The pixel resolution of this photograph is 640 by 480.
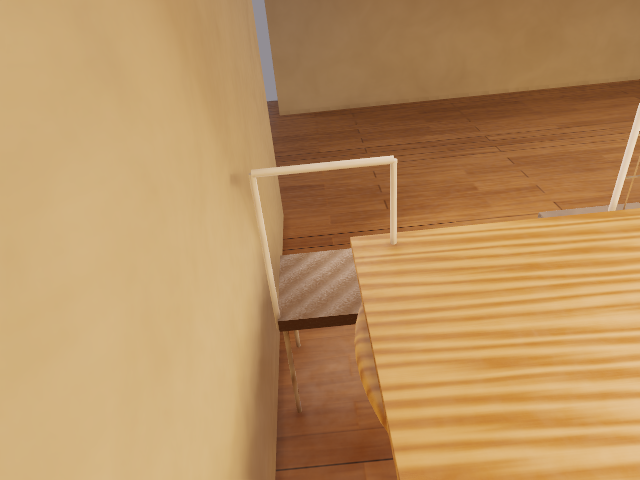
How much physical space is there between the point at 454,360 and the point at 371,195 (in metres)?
2.425

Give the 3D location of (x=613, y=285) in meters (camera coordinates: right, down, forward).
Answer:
(0.758, 0.117, 1.174)

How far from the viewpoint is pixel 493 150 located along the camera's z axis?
12.667 feet

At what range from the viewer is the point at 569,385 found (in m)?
0.932

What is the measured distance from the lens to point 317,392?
1.911m

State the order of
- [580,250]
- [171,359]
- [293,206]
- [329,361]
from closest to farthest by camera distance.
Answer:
[171,359] < [580,250] < [329,361] < [293,206]

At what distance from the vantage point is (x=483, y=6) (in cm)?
470.0

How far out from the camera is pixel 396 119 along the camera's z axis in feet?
15.554

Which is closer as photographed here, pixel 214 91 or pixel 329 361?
pixel 214 91

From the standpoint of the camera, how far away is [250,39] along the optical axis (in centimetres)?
222.5

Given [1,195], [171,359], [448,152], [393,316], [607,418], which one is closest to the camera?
[1,195]

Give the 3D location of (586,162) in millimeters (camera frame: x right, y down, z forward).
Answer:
(2061, -599, 3518)

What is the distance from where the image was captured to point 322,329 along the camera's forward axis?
87.56 inches

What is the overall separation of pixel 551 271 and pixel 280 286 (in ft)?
3.002

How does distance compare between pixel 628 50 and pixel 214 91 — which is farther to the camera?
pixel 628 50

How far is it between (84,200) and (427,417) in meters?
0.735

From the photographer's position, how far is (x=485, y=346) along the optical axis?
1.038m

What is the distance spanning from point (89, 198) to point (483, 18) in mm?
5219

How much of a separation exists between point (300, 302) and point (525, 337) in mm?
790

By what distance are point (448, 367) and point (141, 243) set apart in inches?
27.63

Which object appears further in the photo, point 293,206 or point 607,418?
point 293,206

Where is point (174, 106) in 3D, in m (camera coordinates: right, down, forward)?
(-0.269, -0.247, 0.840)

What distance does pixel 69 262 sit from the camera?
0.440 metres
